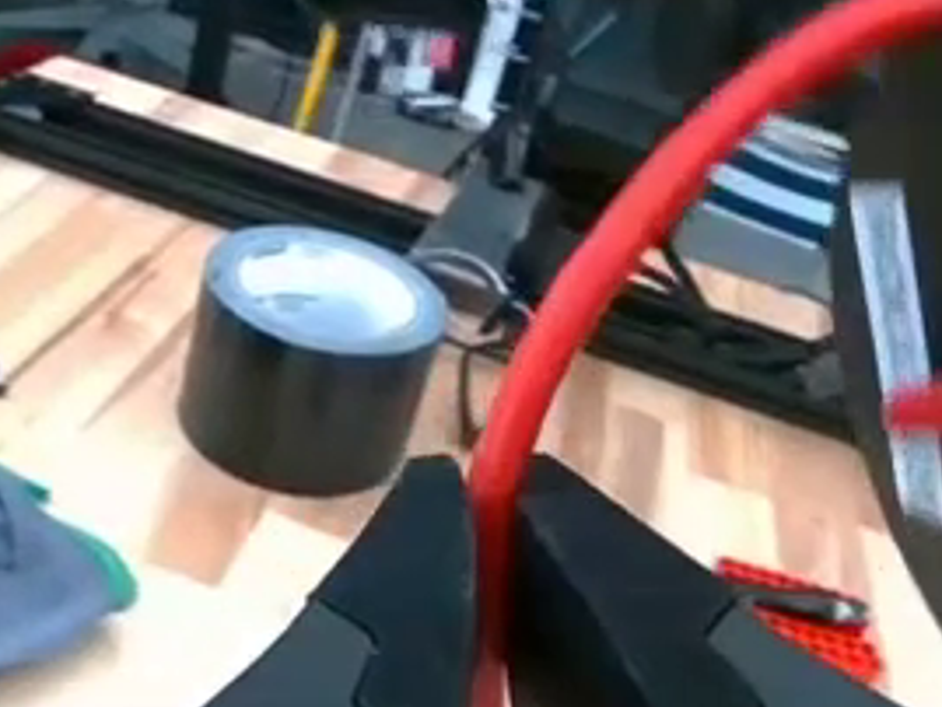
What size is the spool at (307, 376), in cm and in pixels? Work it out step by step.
Physical size ≈ 12.1 cm
Edge pixels: (282, 492), (339, 235)
Size in the image = √((339 - 282)² + (492 - 235)²) = 263 px
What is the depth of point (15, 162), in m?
0.690
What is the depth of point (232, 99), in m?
2.846
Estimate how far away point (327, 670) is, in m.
0.064
